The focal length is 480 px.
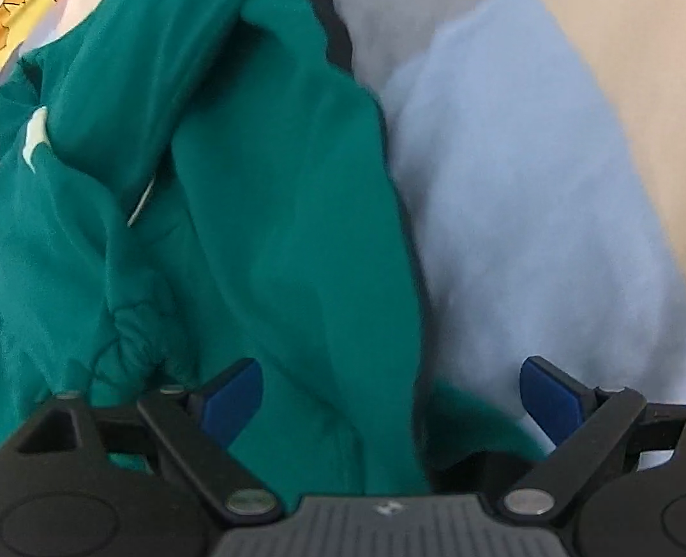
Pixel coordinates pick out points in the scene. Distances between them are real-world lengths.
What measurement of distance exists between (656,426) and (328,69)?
0.607 ft

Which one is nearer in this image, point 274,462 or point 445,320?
point 445,320

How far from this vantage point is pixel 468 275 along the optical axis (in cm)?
17.5

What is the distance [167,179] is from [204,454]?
24.3cm

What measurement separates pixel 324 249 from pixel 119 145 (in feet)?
0.617

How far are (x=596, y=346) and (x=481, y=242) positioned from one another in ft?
0.193

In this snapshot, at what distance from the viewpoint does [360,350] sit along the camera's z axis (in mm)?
166

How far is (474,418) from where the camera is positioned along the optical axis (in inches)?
6.25

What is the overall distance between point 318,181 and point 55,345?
213 millimetres

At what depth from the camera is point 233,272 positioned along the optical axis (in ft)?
0.725

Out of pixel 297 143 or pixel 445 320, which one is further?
pixel 297 143

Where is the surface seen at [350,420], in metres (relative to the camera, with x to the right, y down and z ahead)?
(0.002, 0.057, 0.184)

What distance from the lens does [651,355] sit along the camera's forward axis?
5.20 inches

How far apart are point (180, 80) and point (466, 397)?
0.231 meters

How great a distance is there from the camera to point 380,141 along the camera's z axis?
0.183 metres

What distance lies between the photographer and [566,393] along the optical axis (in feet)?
0.332

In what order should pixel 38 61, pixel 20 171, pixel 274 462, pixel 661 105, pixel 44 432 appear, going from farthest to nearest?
1. pixel 38 61
2. pixel 20 171
3. pixel 274 462
4. pixel 661 105
5. pixel 44 432

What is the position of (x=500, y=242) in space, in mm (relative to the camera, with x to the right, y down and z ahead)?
(59, -13, 171)

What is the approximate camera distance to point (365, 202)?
17.8 centimetres

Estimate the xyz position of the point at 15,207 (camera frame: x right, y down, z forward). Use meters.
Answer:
(-0.301, -0.059, 0.354)

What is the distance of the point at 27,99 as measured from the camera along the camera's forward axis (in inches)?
18.09

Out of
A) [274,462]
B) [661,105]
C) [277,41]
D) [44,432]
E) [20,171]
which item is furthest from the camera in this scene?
[20,171]

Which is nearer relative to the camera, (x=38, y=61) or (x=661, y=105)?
(x=661, y=105)
